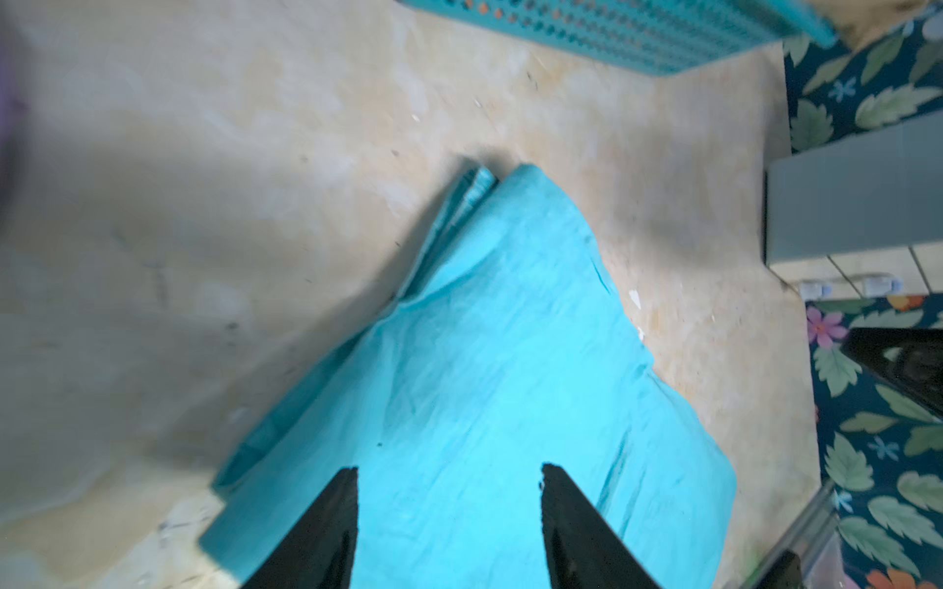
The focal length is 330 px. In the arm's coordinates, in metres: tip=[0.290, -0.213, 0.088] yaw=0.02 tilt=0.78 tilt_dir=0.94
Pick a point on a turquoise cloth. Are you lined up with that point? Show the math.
Turquoise cloth: at (485, 356)
Spot straight below the gripper: (402, 438)
Error right in the picture ≈ 0.039 m
Error up in the picture ≈ 0.031 m
Picture right, in the arm's axes = (cos(yaw), sin(yaw)) = (cos(0.02), sin(0.02)) = (1.000, 0.020)
Picture up, in the arm's axes = (-sin(yaw), cos(yaw)) = (-0.020, 1.000)
Move = error right · picture right + error up · picture up = 0.039 · (1.000, 0.020) + 0.031 · (-0.020, 1.000) = (0.038, 0.032) m
New position = tip + move = (0.290, -0.213) + (0.038, 0.032) = (0.328, -0.181) m
Distance to move = √(0.038² + 0.032²) = 0.050 m
Lined up (within 0.02 m)? 0.050 ≥ 0.02, so no
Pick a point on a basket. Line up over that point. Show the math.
Basket: at (638, 30)
Spot straight below the gripper: (402, 438)
Error right in the picture ≈ 0.150 m
Error up in the picture ≈ 0.228 m
Picture right, in the arm's axes = (cos(yaw), sin(yaw)) = (cos(0.02), sin(0.02)) = (1.000, 0.020)
Picture up, in the arm's axes = (-sin(yaw), cos(yaw)) = (-0.020, 1.000)
Move = error right · picture right + error up · picture up = 0.150 · (1.000, 0.020) + 0.228 · (-0.020, 1.000) = (0.145, 0.231) m
New position = tip + move = (0.290, -0.213) + (0.145, 0.231) = (0.435, 0.018) m
Distance to move = √(0.145² + 0.231²) = 0.273 m
Lined up to begin with (within 0.02 m)? 0.273 ≥ 0.02, so no
